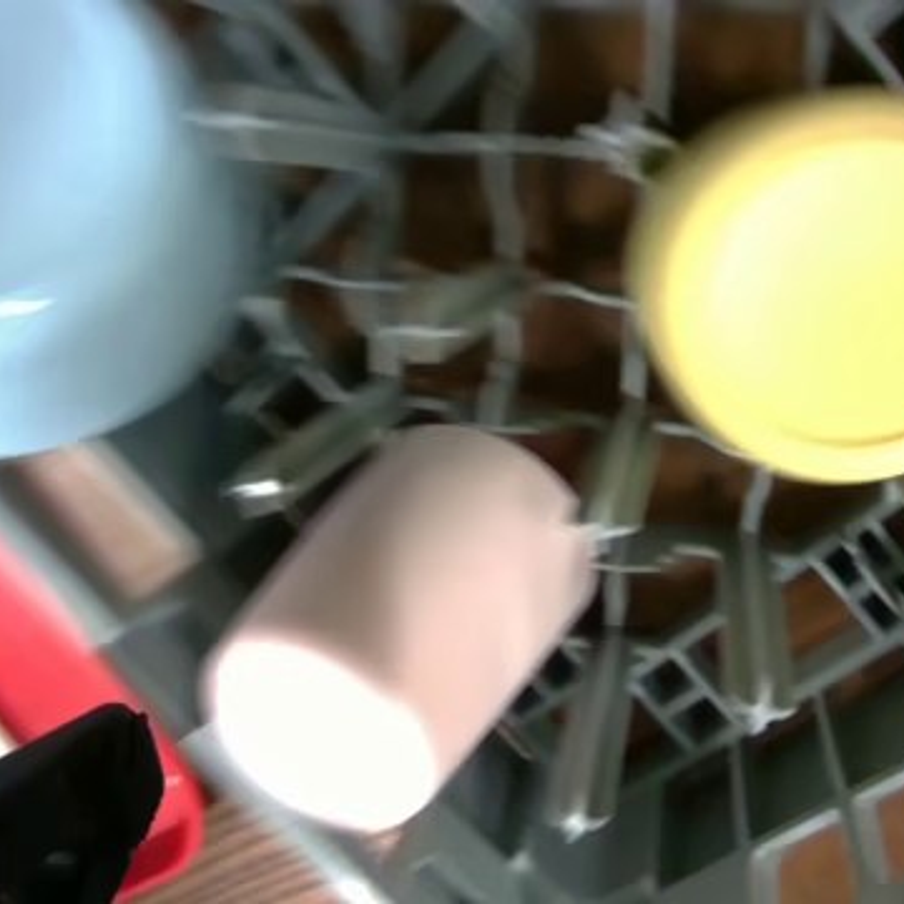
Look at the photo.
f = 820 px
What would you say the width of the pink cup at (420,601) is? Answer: 6.4 centimeters.
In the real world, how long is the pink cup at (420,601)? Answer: 10.3 centimeters.
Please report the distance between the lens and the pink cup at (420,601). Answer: 17.7 centimeters.
